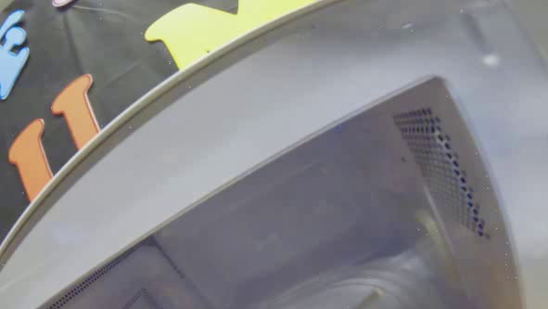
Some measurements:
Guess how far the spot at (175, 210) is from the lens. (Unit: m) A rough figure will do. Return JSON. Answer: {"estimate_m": 0.07}
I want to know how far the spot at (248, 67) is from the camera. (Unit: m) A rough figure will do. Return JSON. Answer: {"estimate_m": 0.07}
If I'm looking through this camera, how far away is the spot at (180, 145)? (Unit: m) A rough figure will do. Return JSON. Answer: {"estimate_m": 0.07}
